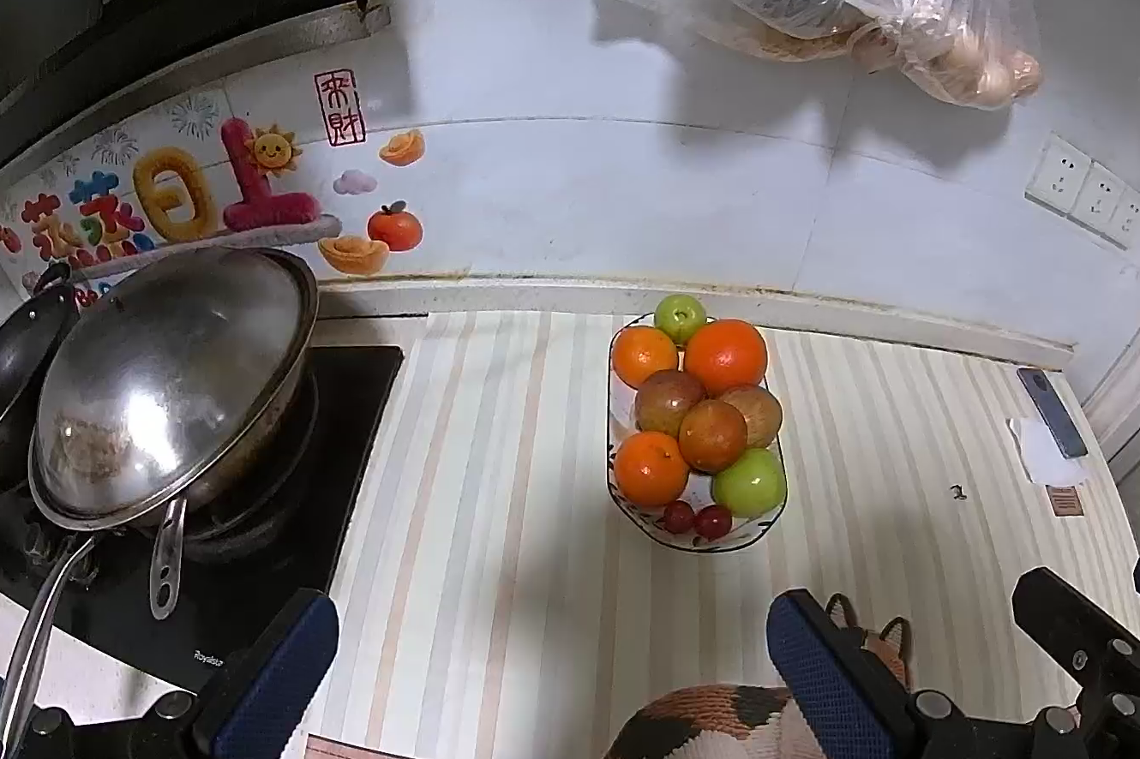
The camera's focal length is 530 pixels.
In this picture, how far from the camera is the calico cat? It's 12.6 in away.
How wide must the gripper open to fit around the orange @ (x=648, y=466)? I'd put it at 2.2 in.
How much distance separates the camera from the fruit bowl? It's roughly 15.8 in from the lens.
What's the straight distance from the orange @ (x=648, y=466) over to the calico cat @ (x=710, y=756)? It's about 9.0 in.
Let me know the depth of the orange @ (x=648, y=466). About 15.9 in from the camera.
